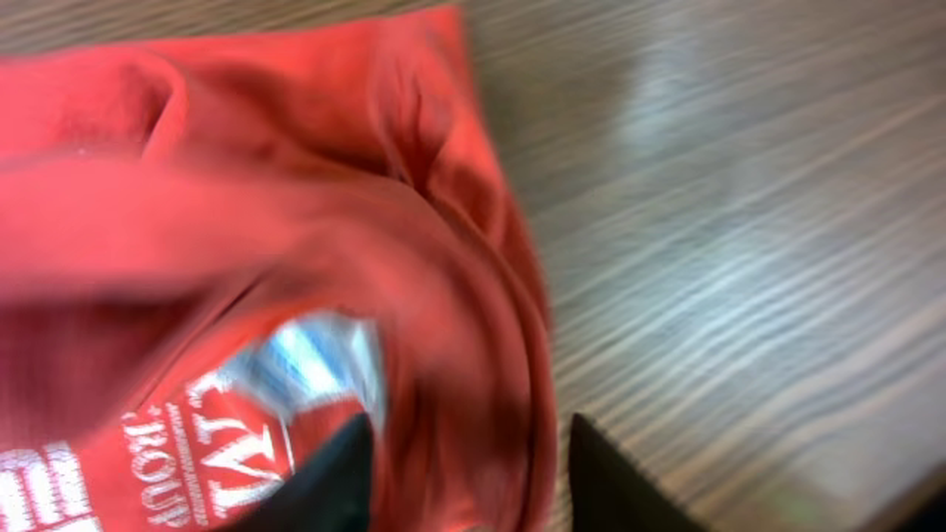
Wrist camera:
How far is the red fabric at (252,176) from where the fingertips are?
11.2 cm

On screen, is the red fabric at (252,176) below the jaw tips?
no

